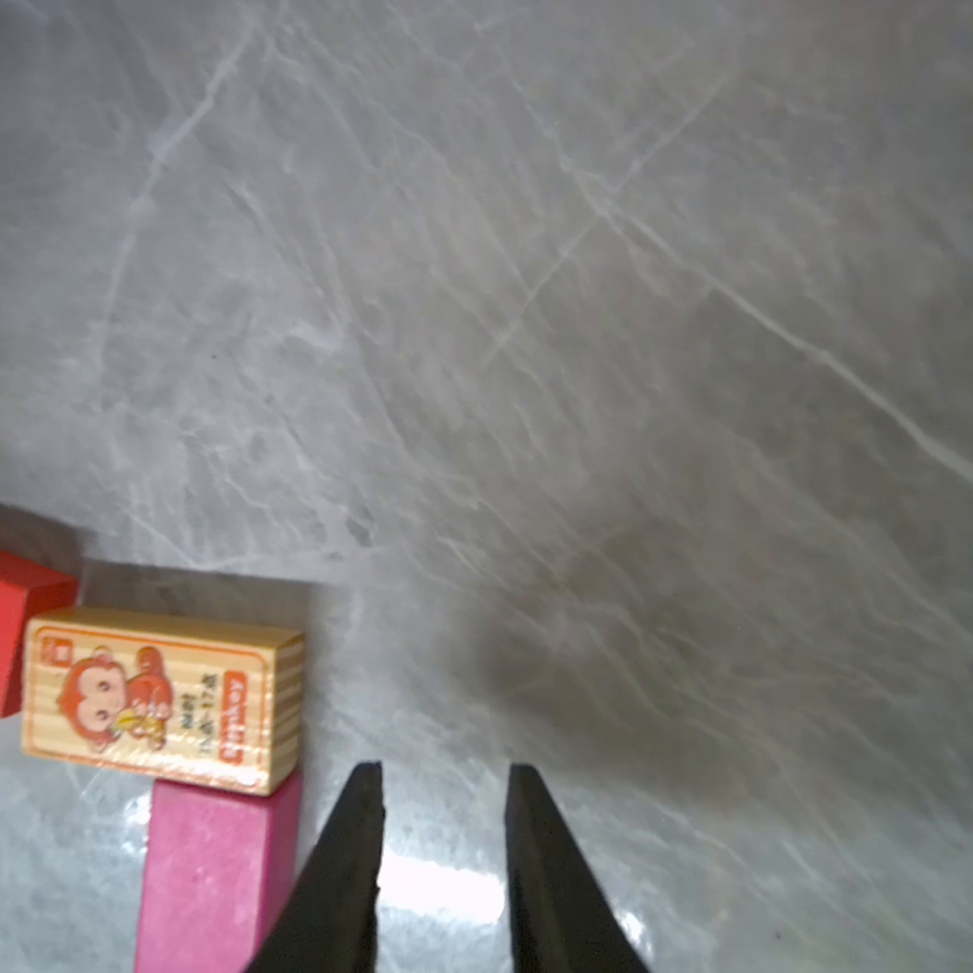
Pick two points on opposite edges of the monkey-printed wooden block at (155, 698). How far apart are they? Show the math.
Actual span ≈ 6.3 cm
Opposite edges: (25, 683), (301, 715)
Span in the image = √((301 − 25)² + (715 − 683)²) = 278 px
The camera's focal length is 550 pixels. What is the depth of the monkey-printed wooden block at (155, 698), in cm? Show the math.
Depth = focal length × actual span ÷ span in the image = 550 × 6.3 ÷ 278 = 12.5 cm
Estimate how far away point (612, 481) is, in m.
0.117
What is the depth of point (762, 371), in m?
0.113
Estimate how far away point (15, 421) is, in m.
0.141
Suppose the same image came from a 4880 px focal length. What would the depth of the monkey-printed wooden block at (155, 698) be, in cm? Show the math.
Depth = focal length × actual span ÷ span in the image = 4880 × 6.3 ÷ 278 = 110.6 cm
